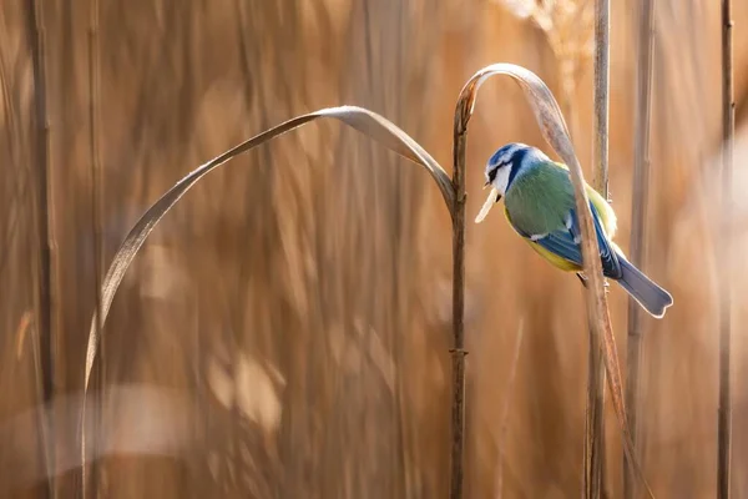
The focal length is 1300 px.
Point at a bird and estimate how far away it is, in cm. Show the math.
Pixel: (560, 220)
Endpoints: (490, 157), (665, 310)
Span in pixels = √((665 - 490)² + (310 - 157)²) = 232 px
Real span ≈ 12.0 cm
Distance from the camera = focal length · real span / span in pixels = 1300 · 12.0 / 232 = 67.2 cm
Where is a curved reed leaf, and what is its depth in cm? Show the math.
Pixel: (589, 243)
Endpoints: (499, 64), (648, 490)
Span in pixels = √((648 - 499)² + (490 - 64)²) = 451 px
Real span ≈ 18.1 cm
Distance from the camera = focal length · real span / span in pixels = 1300 · 18.1 / 451 = 52.2 cm
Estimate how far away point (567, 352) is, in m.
0.843
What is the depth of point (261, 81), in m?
0.767
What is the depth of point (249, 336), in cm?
78.7
